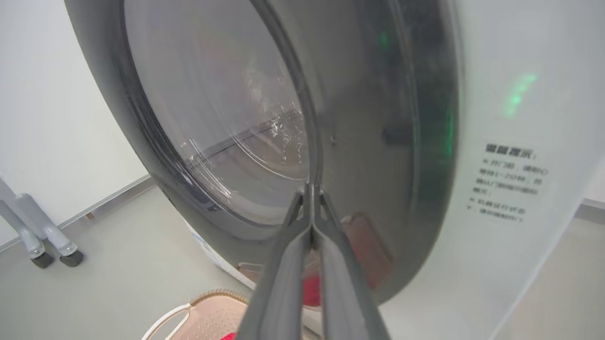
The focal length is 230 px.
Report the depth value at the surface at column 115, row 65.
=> The camera is 27.8 centimetres from the surface at column 115, row 65.
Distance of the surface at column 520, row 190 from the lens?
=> It's 10.3 centimetres away.
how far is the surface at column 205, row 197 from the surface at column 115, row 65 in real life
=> My estimate is 20.4 centimetres.
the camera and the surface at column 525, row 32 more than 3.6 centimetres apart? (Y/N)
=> Y
